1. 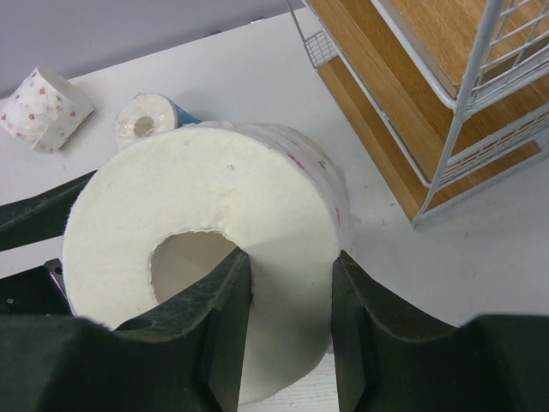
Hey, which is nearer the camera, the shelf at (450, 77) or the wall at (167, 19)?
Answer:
the shelf
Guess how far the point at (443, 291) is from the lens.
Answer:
roughly 0.487 m
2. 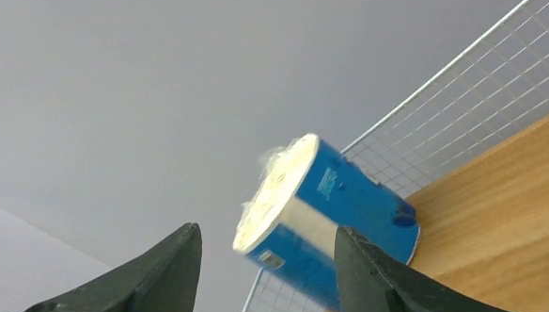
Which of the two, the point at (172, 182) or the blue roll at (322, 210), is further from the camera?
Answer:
the point at (172, 182)
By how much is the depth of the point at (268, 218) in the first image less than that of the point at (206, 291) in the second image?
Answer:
0.688 m
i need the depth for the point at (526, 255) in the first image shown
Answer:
roughly 0.461 m
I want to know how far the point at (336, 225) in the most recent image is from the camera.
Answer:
roughly 0.273 m
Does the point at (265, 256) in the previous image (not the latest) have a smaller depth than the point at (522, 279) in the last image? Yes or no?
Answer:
yes
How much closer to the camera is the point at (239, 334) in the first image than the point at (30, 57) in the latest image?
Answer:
0.415 m
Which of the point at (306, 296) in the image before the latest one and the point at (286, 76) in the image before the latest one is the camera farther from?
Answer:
the point at (286, 76) in the image before the latest one
